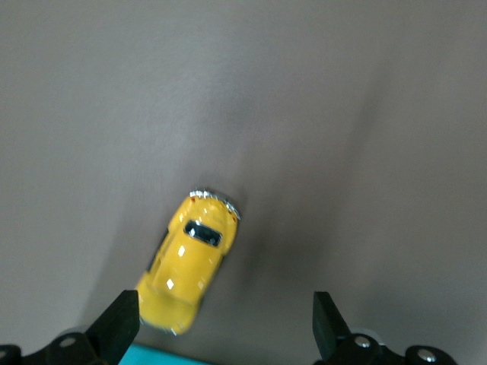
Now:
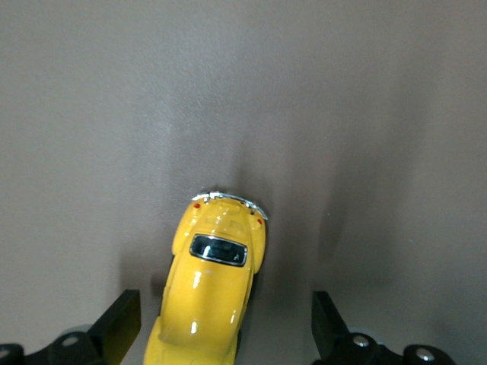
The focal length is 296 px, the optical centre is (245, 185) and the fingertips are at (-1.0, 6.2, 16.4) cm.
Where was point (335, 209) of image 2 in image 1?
[290, 218]
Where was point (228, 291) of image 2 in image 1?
[204, 264]
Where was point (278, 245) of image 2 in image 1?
[244, 237]
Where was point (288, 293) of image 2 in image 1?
[244, 274]
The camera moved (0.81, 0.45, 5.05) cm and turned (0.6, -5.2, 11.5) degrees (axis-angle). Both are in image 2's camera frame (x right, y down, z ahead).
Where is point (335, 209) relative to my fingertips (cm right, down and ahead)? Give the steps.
In image 1: (290, 218)
Lens distortion: small
Corrected for the turn = (290, 218) rotated by (-0.6, 5.2, -11.5) degrees = (324, 209)
Disparity in x = 324 − 335 = -11 px
Pixels from centre = 324 − 245 = 79 px
Depth = (focal length × move right − pixels from centre × move ahead) ÷ disparity = (296 × 0.81 − 79 × 5.05) ÷ (-11) = (239.76 − 398.95) ÷ (-11) = -159.19 ÷ (-11) = 14.5 cm
Right of the camera = (x − centre x) × depth ÷ focal length = (335 − 245) × 14.5 ÷ 296 = 4.4 cm
Down from the camera = (y − centre y) × depth ÷ focal length = (209 − 185) × 14.5 ÷ 296 = 1.2 cm
Offset = (right, down, depth) − fingertips = (4.4, 1.2, 14.5) − (-1.0, 6.2, 16.4) = (5.4, -5.0, -1.9) cm
Between the fingers? no
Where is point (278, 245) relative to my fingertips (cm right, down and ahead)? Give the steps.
In image 1: (244, 237)
Lens distortion: small
Corrected for the turn = (244, 237) rotated by (-0.6, 5.2, -11.5) degrees = (282, 237)
Disparity in y = 237 − 245 = -8 px, too small to triangulate
Depth ≈ 15.4 cm
Right of the camera = (x − centre x) × depth ÷ focal length = (278 − 245) × 15.4 ÷ 296 = 1.7 cm
Down from the camera = (y − centre y) × depth ÷ focal length = (245 − 185) × 15.4 ÷ 296 = 3.1 cm
Offset = (right, down, depth) − fingertips = (1.7, 3.1, 15.4) − (-1.0, 6.2, 16.4) = (2.7, -3.1, -1.0) cm
Between the fingers? no
